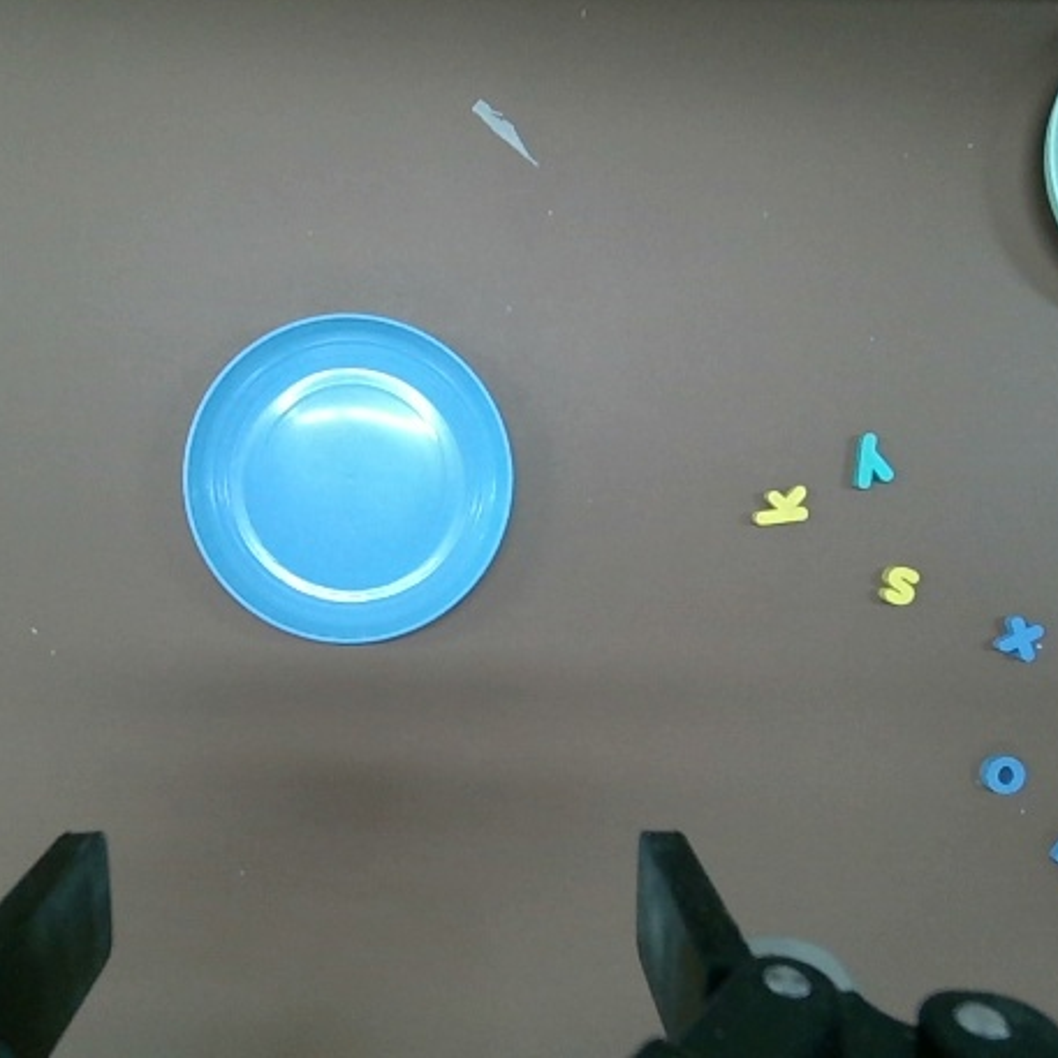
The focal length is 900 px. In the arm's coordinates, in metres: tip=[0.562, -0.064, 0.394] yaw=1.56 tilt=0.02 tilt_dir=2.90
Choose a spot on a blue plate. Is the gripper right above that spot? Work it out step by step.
Blue plate: at (346, 454)
Going straight down, the gripper lands at: (414, 572)
Offset right in the picture: about -0.041 m
Offset up in the picture: about 0.074 m
Picture right, in the arm's axes = (cos(yaw), sin(yaw)) = (cos(1.56), sin(1.56)) = (0.011, 1.000)
Picture up, in the arm's axes = (-sin(yaw), cos(yaw)) = (-1.000, 0.011)
Move = offset right * picture right + offset up * picture up = -0.041 * (0.011, 1.000) + 0.074 * (-1.000, 0.011) = (-0.074, -0.040) m
Goal = tip + move = (0.562, -0.064) + (-0.074, -0.040) = (0.488, -0.104) m
Distance to move = sqrt((-0.074)^2 + (-0.040)^2) = 0.084 m
Lined up (within 0.02 m)? 0.084 >= 0.02, so no
